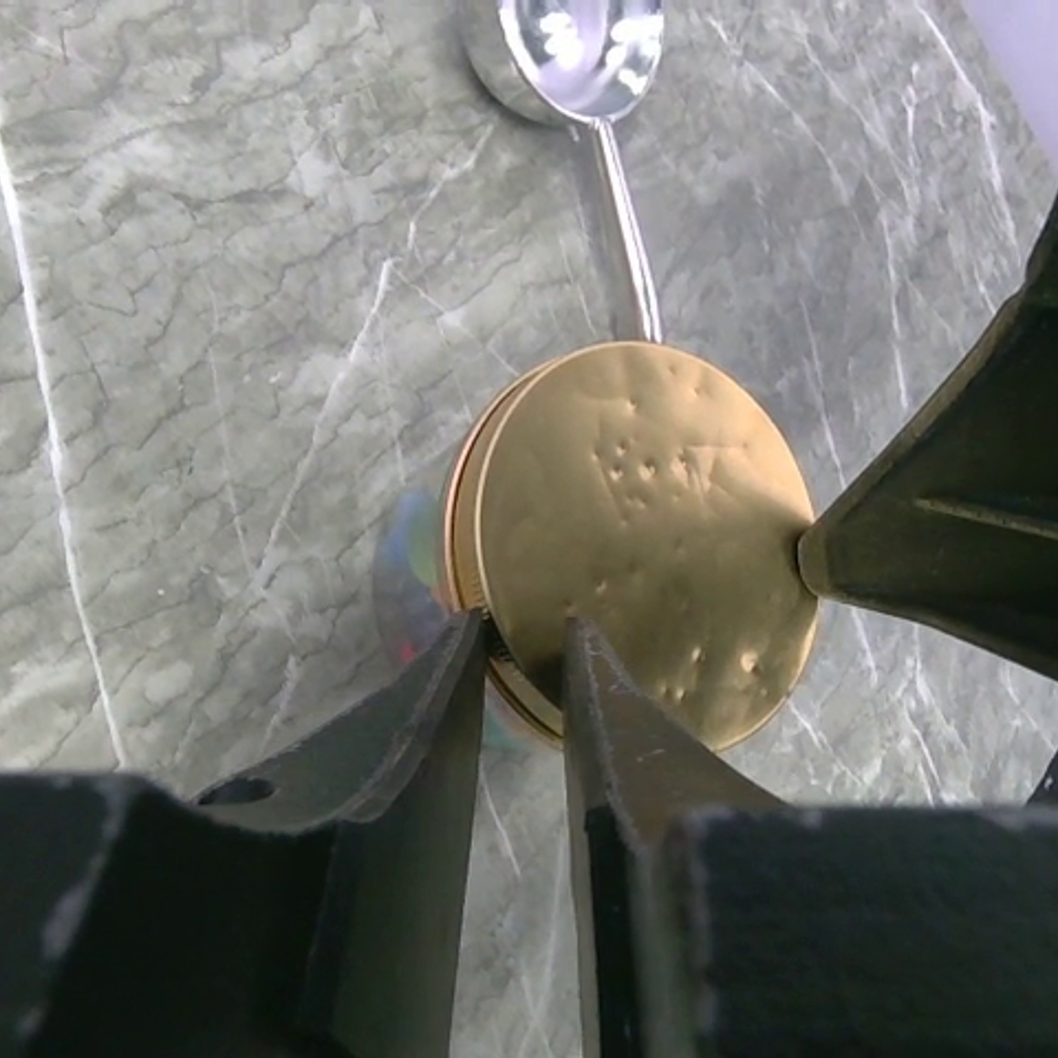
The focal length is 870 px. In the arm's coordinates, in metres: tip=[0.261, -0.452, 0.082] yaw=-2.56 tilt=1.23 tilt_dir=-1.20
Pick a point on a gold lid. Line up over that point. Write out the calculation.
Gold lid: pixel (627, 494)
Going straight down, the gripper lands at: (522, 637)
Offset right in the image ≈ 0.019 m
Offset up in the image ≈ 0.029 m
Image right, in the arm's axes = (cos(yaw), sin(yaw)) = (cos(-2.56), sin(-2.56)) = (-0.836, -0.549)
Image up, in the arm's axes = (-sin(yaw), cos(yaw)) = (0.549, -0.836)
Move = offset right · image right + offset up · image up = 0.019 · (-0.836, -0.549) + 0.029 · (0.549, -0.836) = (0.000, -0.035) m
New position = tip + move = (0.261, -0.452) + (0.000, -0.035) = (0.261, -0.487) m
Distance to move = √(0.000² + (-0.035)²) = 0.035 m
Already lined up (within 0.02 m)? 0.035 ≥ 0.02, so no
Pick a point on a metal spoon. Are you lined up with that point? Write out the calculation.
Metal spoon: pixel (563, 60)
Going straight down, the gripper lands at: (522, 637)
Offset right in the image ≈ 0.031 m
Offset up in the image ≈ 0.180 m
Image right, in the arm's axes = (cos(yaw), sin(yaw)) = (cos(-2.56), sin(-2.56)) = (-0.836, -0.549)
Image up, in the arm's axes = (-sin(yaw), cos(yaw)) = (0.549, -0.836)
Move = offset right · image right + offset up · image up = 0.031 · (-0.836, -0.549) + 0.180 · (0.549, -0.836) = (0.073, -0.167) m
New position = tip + move = (0.261, -0.452) + (0.073, -0.167) = (0.334, -0.619) m
Distance to move = √(0.073² + (-0.167)²) = 0.182 m
Lined up (within 0.02 m)? 0.182 ≥ 0.02, so no
